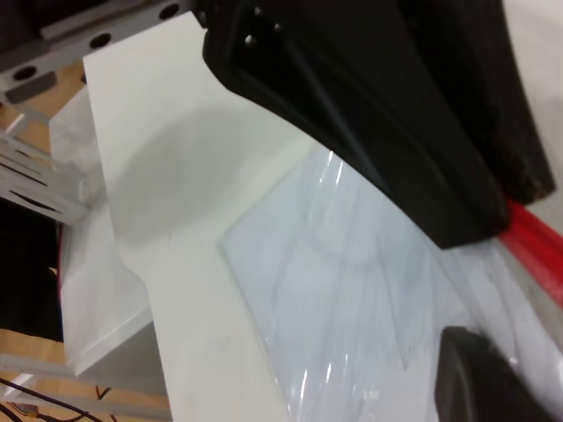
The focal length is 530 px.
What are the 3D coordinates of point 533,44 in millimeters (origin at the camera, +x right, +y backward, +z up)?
(152, -320, 102)

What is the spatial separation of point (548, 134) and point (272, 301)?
0.198 m

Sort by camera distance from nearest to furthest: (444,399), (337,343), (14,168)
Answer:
(444,399) < (337,343) < (14,168)

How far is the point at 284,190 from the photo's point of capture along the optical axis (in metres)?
0.396

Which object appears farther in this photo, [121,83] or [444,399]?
[121,83]

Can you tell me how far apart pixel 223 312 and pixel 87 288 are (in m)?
0.818

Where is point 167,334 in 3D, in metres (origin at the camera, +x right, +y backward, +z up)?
(-0.085, -0.419, -0.093)

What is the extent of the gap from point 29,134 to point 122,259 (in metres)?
1.351

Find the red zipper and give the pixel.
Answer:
(537, 245)

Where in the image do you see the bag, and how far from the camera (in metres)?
[353, 290], 0.331 metres

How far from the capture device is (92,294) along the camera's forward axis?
1.104m

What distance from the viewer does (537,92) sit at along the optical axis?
0.307 metres

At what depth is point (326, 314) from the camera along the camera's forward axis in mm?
338

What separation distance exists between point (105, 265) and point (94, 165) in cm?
30.0

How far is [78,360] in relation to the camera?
3.464ft

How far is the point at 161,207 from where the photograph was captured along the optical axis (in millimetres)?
478

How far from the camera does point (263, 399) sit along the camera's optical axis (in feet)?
1.130

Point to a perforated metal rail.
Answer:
(88, 40)

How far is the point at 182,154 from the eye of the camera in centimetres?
48.8

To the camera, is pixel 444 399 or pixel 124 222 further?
pixel 124 222
